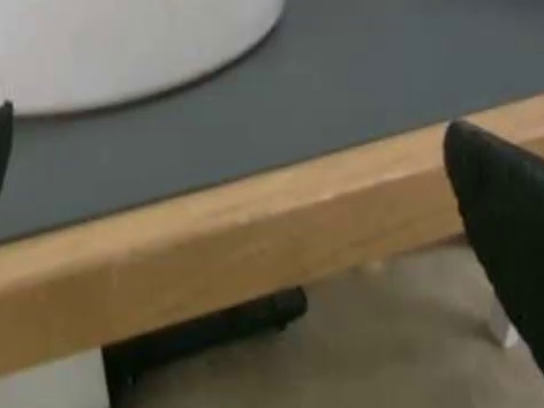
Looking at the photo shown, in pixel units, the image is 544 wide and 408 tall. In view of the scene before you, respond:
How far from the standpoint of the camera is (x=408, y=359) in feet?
3.996

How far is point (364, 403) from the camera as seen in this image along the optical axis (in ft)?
3.751

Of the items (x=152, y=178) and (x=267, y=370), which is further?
(x=267, y=370)

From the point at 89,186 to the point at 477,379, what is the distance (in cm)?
113.4

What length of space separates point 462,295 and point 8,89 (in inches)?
49.95

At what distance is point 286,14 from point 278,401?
931 mm

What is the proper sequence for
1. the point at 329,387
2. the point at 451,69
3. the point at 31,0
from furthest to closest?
the point at 329,387
the point at 451,69
the point at 31,0

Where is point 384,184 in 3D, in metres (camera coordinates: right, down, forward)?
(0.036, -0.005, 0.193)

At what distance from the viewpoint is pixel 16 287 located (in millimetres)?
158

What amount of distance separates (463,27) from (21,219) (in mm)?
201

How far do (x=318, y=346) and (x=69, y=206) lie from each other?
109.8cm

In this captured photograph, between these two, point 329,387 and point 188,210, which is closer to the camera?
point 188,210

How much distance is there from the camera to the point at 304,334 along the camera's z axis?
1.263 meters

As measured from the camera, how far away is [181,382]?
1.168 m

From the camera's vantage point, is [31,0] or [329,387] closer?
[31,0]

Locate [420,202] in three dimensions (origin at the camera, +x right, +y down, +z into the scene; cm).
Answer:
(4.9, -0.1, 20.0)

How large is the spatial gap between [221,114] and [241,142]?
0.061ft

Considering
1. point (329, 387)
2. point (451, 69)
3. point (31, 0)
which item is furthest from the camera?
point (329, 387)

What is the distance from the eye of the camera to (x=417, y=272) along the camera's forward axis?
1.397m

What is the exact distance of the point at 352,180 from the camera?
0.191m

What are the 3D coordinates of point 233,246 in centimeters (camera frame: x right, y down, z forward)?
(-1.3, 1.0, 18.1)

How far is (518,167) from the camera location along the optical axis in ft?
0.355

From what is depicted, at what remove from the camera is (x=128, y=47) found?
0.198m
